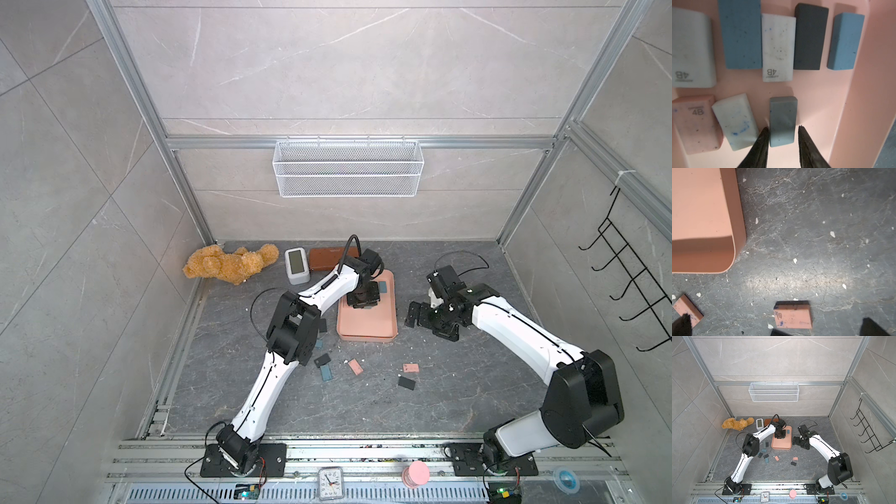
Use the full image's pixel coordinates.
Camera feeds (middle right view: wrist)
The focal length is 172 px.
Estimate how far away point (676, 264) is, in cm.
21.5
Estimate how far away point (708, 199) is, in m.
0.212
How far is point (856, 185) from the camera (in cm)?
16.7
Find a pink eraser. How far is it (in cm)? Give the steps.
Position in the image: (793, 316)
Edge pixels: (773, 314), (811, 314)
Apparent size = 811 − 773 = 38 px
True size ≈ 4.6 cm
Distance from the camera = focal length × true size ÷ apparent size = 172 × 4.6 ÷ 38 = 20.8 cm
